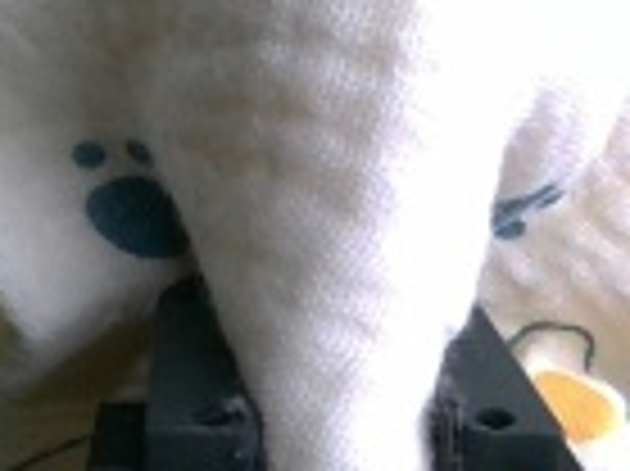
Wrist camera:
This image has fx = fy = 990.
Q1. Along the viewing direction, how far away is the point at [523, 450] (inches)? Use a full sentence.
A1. In this image, the depth of the point at [523, 450] is roughly 3 inches.

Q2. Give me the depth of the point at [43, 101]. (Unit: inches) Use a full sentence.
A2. The camera sees the point at [43, 101] at a depth of 4 inches.

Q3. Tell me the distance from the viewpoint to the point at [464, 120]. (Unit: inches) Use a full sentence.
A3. The range from the camera to the point at [464, 120] is 3 inches.

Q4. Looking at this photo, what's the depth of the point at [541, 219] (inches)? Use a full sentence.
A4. The camera's distance to the point at [541, 219] comes out to 5 inches.

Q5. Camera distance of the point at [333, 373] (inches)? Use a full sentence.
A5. The distance from the camera to the point at [333, 373] is 3 inches.

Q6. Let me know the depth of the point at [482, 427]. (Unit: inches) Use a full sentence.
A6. The point at [482, 427] has a depth from the camera of 3 inches.

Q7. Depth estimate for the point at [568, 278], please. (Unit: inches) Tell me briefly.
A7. The depth of the point at [568, 278] is 5 inches.

